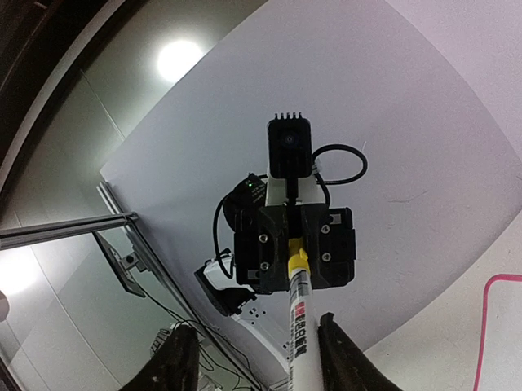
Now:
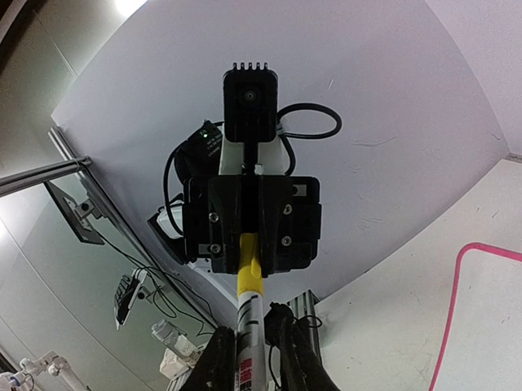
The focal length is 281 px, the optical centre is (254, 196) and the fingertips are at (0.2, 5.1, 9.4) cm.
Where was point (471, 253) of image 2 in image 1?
[498, 284]
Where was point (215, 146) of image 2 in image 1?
[259, 194]
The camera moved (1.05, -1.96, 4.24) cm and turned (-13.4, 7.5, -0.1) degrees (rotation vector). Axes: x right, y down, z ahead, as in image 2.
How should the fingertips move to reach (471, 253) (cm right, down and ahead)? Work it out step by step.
Same point in image 1: (498, 284)
Lens distortion: too large to triangulate
Depth ≈ 21.1 cm
Right of the camera ≈ 20.9 cm
Down from the camera ≈ 5.5 cm
Offset = (right, down, depth) − fingertips = (20.9, 5.5, 21.1) − (0.2, 5.1, 9.4) = (20.7, 0.4, 11.7) cm
Would the fingertips close on that exact spot? no
